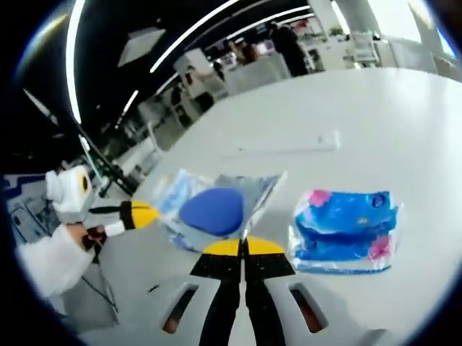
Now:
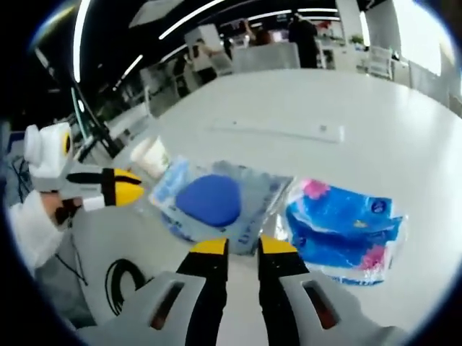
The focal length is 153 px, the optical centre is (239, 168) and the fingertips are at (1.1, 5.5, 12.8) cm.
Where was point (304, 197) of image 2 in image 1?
[310, 207]
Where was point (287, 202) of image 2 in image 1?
[295, 214]
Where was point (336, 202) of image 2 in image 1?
[338, 205]
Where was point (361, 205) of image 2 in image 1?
[362, 203]
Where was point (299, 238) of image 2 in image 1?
[311, 242]
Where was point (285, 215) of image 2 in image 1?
[295, 225]
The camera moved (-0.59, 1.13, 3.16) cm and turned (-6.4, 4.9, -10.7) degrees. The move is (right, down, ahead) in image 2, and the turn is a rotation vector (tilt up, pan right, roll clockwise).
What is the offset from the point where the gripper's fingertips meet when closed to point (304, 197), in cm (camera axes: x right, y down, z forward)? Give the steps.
Match in image 1: (310, 207)
Lens distortion: too large to triangulate
Depth ~ 15.9 cm
Right of the camera ~ 7.3 cm
Down from the camera ~ 3.3 cm
Offset = (right, down, depth) - fingertips = (7.3, 3.3, 15.9) - (1.1, 5.5, 12.8) = (6.2, -2.2, 3.1) cm
Would closing now pinch that exact spot? no
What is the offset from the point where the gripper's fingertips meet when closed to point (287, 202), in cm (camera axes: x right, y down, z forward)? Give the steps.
Match in image 1: (295, 214)
Lens distortion: too large to triangulate
Depth ~ 14.2 cm
Right of the camera ~ 4.7 cm
Down from the camera ~ 3.3 cm
Offset = (right, down, depth) - fingertips = (4.7, 3.3, 14.2) - (1.1, 5.5, 12.8) = (3.6, -2.2, 1.4) cm
Would closing now pinch that exact spot? no
